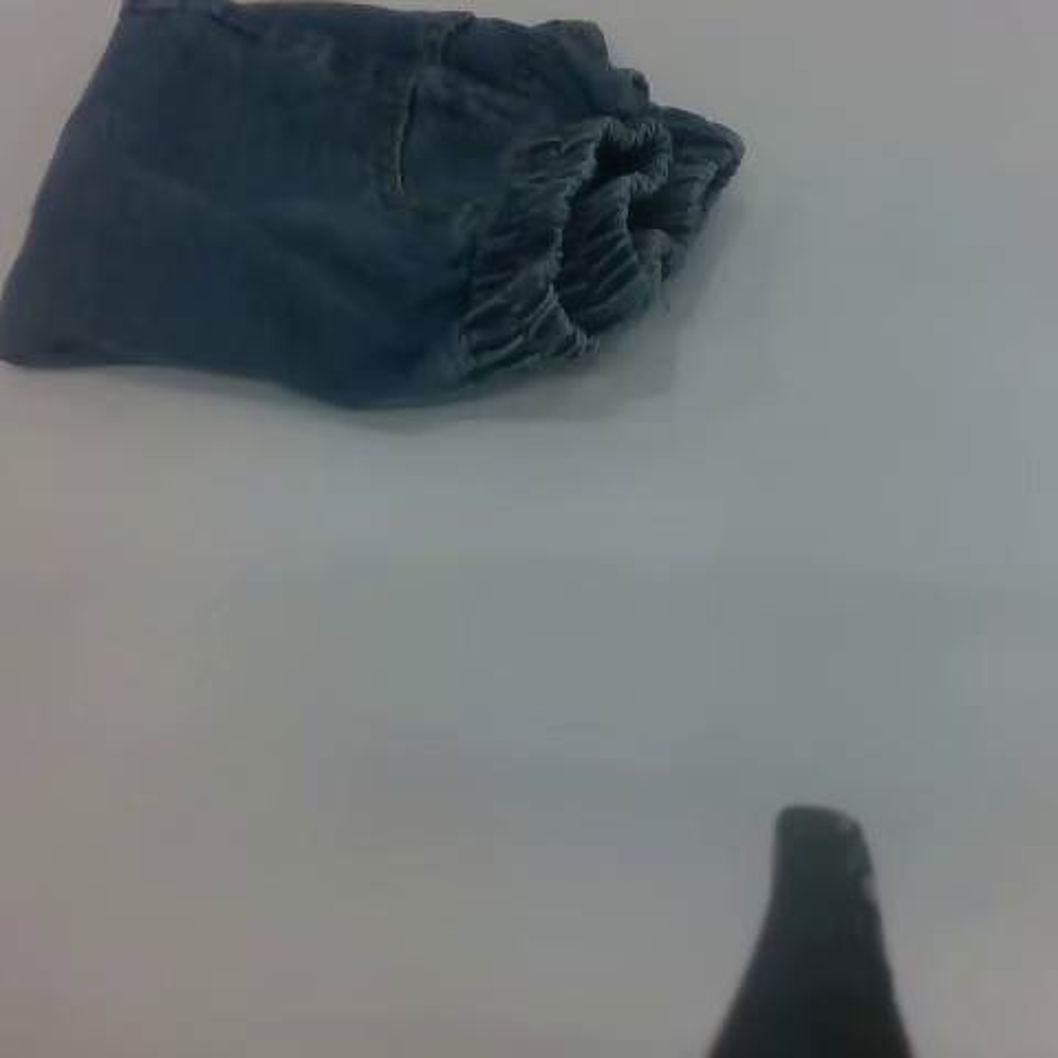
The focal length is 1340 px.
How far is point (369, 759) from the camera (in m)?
0.44
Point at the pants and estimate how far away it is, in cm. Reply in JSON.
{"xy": [252, 219], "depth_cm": 54.7}
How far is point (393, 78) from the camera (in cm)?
57.4
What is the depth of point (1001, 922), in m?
0.41
